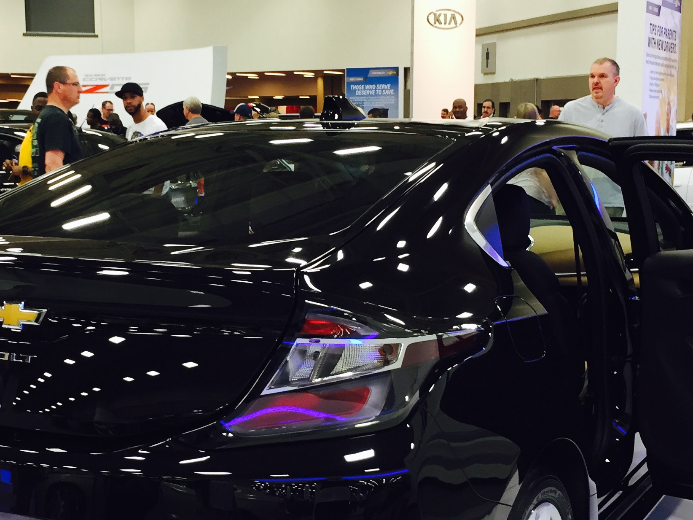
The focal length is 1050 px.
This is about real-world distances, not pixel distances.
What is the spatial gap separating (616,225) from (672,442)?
5.38ft

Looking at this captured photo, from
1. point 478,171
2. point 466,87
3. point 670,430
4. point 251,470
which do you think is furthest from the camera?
point 466,87

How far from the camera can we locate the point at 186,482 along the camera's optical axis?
1.66 m

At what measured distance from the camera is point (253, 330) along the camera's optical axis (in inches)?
67.9

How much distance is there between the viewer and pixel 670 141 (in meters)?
2.73

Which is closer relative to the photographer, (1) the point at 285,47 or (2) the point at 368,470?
(2) the point at 368,470

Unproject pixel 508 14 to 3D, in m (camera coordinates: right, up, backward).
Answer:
(3.42, 5.18, -22.57)

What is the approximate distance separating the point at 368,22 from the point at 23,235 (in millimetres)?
24949

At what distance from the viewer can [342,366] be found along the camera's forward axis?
5.61 ft

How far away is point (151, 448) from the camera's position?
169cm

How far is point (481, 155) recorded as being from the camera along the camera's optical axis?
2.27 meters

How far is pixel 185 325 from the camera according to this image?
175cm

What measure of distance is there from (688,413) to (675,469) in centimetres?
15

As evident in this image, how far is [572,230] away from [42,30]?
2682 centimetres

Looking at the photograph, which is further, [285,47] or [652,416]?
[285,47]

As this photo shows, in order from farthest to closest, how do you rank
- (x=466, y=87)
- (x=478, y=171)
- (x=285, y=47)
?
1. (x=285, y=47)
2. (x=466, y=87)
3. (x=478, y=171)

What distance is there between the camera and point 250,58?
88.4ft

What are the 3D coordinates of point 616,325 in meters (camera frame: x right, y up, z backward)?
(0.67, -0.16, -2.64)

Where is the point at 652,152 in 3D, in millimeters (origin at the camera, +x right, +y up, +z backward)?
(781, 273, -2719)

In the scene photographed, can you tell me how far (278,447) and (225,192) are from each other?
0.82 meters

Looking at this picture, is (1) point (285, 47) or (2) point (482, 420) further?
(1) point (285, 47)

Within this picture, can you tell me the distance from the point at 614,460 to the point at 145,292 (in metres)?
1.41

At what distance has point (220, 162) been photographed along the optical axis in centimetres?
251
